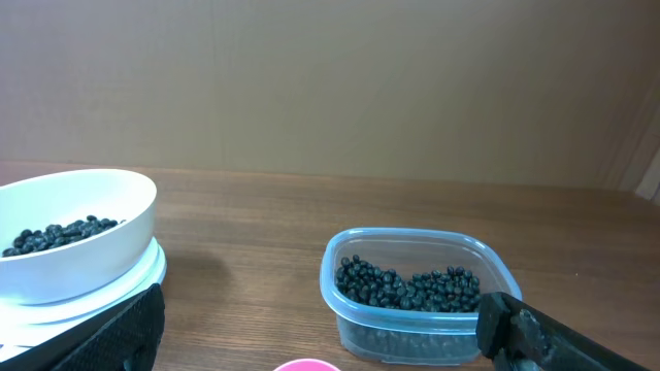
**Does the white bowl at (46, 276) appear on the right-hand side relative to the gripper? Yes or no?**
no

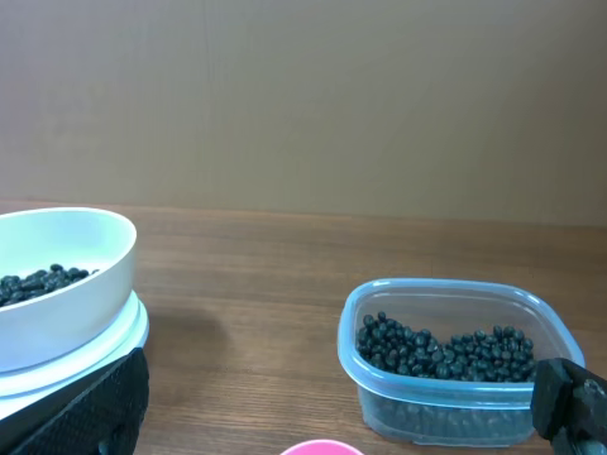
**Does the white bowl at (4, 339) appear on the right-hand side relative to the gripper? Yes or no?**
no

